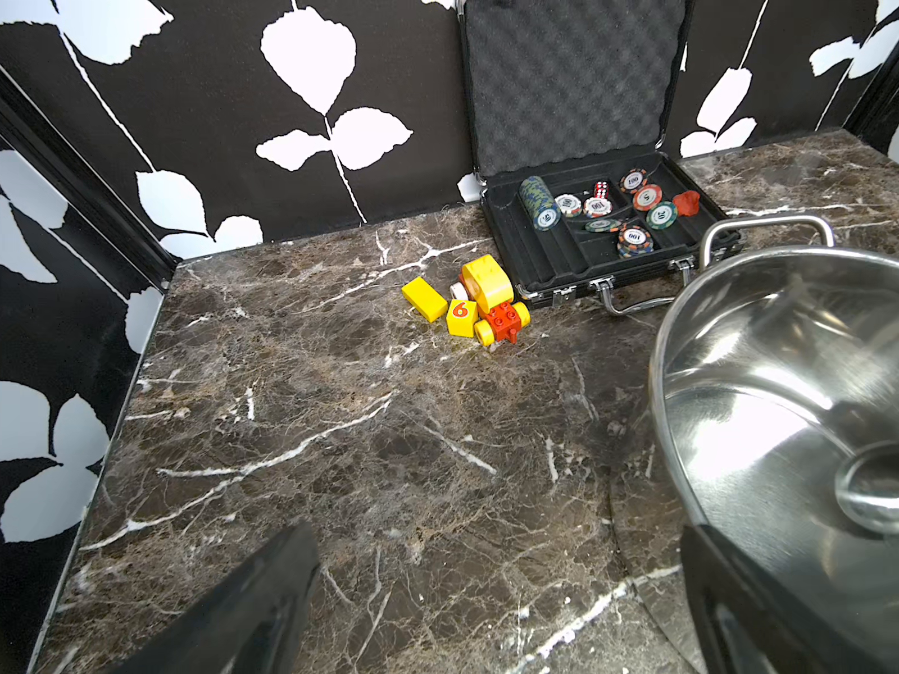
Input: How much distance separates the camera from the yellow block at (428, 303)?
Output: 0.456 m.
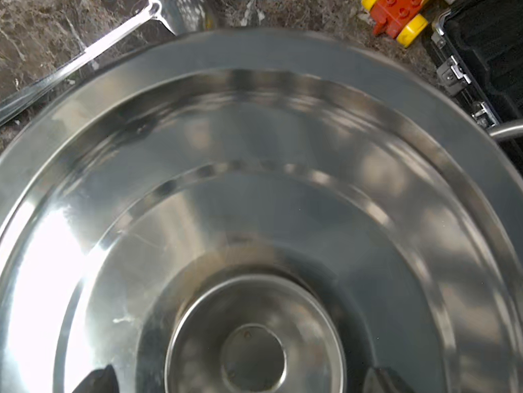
Input: How much distance separates the camera from the spoon at (178, 7)?
Output: 0.307 m.
